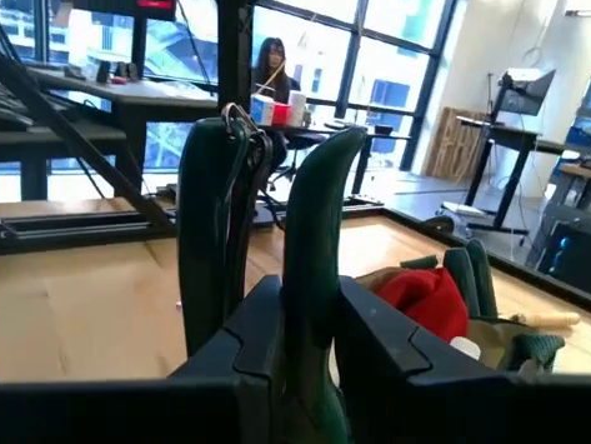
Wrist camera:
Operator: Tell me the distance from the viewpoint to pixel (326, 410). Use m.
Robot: 0.094 m.
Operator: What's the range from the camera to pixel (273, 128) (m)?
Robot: 2.444 m.
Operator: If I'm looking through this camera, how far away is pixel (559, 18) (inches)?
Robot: 186.9 in.
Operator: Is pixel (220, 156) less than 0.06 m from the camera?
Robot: No.
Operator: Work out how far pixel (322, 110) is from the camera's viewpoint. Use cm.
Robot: 442.9 cm.
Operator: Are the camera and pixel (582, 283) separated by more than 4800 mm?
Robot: No.
